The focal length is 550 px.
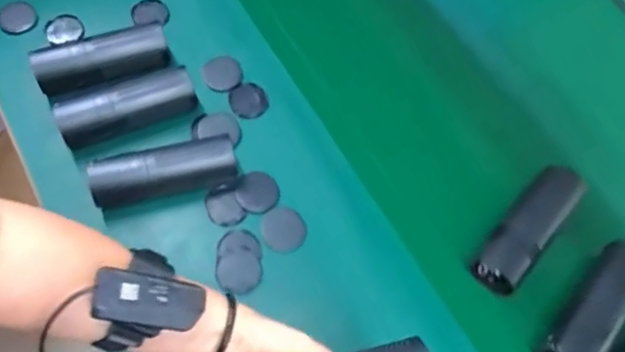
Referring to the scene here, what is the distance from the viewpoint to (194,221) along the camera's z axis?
0.627m

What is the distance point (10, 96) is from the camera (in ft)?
3.509

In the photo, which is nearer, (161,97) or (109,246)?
(109,246)

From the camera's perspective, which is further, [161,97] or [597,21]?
[597,21]

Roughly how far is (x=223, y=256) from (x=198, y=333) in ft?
0.681

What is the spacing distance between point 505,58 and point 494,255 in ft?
3.804

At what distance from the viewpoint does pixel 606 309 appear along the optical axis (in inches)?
23.81

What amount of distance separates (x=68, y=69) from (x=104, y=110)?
79 mm

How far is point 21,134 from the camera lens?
110.8 cm

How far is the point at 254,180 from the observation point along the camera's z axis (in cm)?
65.7

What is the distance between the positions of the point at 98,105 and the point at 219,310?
32.1 centimetres

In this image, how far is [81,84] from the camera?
67.4cm

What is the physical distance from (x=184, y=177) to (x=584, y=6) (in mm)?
1327

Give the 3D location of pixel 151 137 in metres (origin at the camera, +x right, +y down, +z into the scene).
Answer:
(-0.199, -0.047, 0.668)

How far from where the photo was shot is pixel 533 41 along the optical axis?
1.598m

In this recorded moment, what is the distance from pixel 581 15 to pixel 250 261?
1315 millimetres

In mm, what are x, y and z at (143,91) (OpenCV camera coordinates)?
(-201, -100, 641)

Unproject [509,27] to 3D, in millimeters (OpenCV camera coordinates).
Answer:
(537, -408, 1572)

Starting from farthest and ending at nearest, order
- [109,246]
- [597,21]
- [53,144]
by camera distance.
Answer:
[597,21]
[53,144]
[109,246]

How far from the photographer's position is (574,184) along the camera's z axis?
664mm

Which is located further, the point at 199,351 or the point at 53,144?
the point at 53,144

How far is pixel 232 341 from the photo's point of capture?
433mm

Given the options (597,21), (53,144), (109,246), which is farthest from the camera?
(597,21)
